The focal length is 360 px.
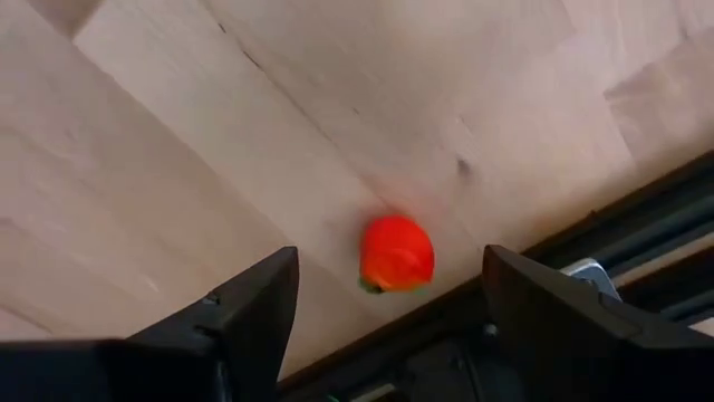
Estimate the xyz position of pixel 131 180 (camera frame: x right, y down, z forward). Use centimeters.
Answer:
(-9.7, -0.9, 15.5)

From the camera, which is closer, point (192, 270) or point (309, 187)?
point (309, 187)

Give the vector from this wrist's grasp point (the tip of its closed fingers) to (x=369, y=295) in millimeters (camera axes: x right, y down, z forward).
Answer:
(-3, 30, 79)

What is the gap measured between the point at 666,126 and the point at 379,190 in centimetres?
11.5

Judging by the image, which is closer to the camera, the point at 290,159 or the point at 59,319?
the point at 290,159

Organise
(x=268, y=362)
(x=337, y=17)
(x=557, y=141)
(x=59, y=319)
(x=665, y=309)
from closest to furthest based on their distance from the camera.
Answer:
(x=268, y=362)
(x=337, y=17)
(x=557, y=141)
(x=665, y=309)
(x=59, y=319)

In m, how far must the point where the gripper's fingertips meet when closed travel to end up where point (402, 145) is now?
0.06

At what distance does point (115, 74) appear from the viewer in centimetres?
13.2

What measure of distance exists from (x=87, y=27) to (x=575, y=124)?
182 millimetres

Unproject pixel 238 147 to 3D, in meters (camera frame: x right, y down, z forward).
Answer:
(-0.047, -0.022, 0.147)

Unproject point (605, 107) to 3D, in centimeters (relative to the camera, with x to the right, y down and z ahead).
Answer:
(9.6, -3.6, 13.7)

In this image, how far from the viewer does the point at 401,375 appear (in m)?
0.19

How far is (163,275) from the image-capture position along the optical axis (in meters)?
0.18

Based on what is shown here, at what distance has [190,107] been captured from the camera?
0.14 metres

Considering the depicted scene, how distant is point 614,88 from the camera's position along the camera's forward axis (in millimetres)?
133

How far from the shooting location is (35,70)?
132 mm

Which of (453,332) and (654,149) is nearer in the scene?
(654,149)

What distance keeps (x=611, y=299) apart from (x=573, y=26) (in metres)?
0.10

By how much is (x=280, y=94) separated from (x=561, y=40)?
10.2 cm

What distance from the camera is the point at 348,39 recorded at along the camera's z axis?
0.13m

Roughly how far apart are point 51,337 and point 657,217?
31.7cm

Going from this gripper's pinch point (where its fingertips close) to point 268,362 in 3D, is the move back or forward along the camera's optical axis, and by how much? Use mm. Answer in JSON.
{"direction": "back", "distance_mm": 29}

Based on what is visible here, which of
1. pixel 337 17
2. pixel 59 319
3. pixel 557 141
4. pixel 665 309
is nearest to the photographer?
pixel 337 17

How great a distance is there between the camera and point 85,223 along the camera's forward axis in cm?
16.7

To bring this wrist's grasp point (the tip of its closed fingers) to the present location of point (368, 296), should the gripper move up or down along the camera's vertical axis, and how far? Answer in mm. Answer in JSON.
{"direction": "down", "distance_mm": 31}

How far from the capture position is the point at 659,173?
0.15 metres

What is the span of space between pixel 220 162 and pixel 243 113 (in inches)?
0.97
